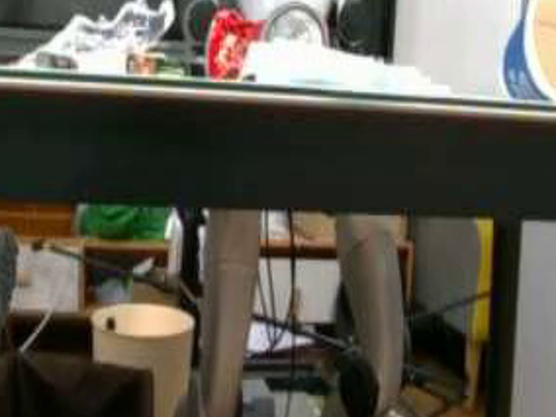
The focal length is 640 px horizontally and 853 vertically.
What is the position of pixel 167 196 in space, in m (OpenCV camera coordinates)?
(-0.054, -0.004, 0.309)

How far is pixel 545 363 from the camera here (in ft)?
6.051

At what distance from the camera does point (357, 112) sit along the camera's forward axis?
0.316 metres

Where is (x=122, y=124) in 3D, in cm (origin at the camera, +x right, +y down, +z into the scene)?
(-7.3, -3.0, 29.6)

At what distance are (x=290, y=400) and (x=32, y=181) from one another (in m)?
1.730

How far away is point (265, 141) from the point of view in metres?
0.312

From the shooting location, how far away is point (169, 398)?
4.765 feet

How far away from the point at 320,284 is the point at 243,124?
2339 millimetres

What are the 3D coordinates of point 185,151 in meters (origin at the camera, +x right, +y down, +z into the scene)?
(-0.045, -0.020, 0.306)

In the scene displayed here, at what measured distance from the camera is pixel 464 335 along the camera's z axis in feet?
7.609

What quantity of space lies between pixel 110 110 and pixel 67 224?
6.968ft

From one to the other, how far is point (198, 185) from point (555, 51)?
0.286m

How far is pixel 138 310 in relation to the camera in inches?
62.59

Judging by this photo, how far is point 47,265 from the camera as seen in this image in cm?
224.2

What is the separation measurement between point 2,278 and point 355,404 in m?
1.137

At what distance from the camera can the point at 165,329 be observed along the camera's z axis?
60.74 inches

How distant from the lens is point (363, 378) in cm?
118.6

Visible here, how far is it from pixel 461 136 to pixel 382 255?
848mm
